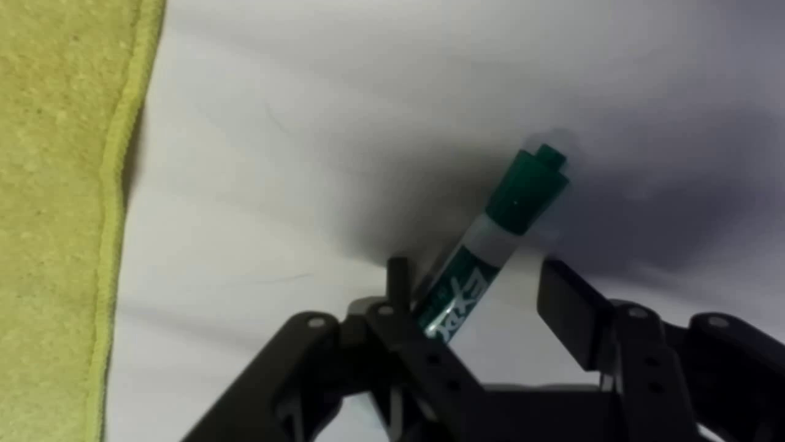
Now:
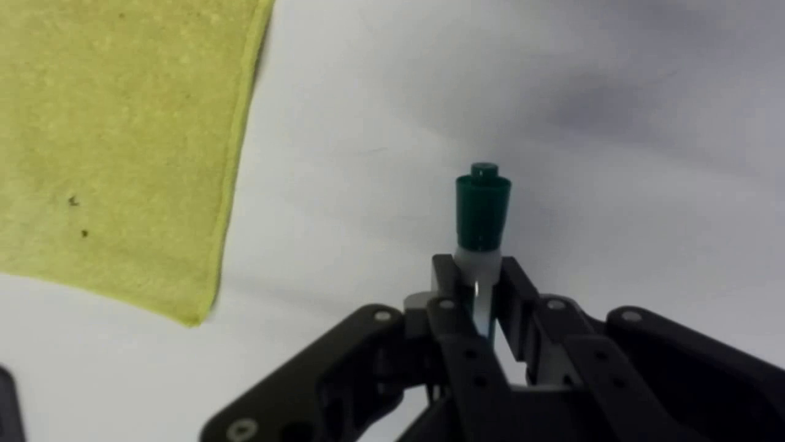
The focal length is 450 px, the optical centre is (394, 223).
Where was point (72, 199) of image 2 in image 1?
out of view
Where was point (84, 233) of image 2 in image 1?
out of view
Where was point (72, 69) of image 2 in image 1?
out of view
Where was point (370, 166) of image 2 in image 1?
[290, 297]
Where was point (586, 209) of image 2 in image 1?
hidden
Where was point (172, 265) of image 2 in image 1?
[41, 414]
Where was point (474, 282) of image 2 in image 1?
moved
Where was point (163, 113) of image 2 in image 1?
[7, 233]
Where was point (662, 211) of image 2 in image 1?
hidden
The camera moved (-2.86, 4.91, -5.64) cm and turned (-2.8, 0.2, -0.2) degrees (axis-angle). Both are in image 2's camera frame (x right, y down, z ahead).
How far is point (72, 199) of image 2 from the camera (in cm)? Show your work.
Match in image 1: out of view, so can't triangulate
Depth by eye ~ 24.3 cm
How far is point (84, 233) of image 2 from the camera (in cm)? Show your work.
Match in image 1: out of view, so can't triangulate
Depth by eye ~ 25.2 cm
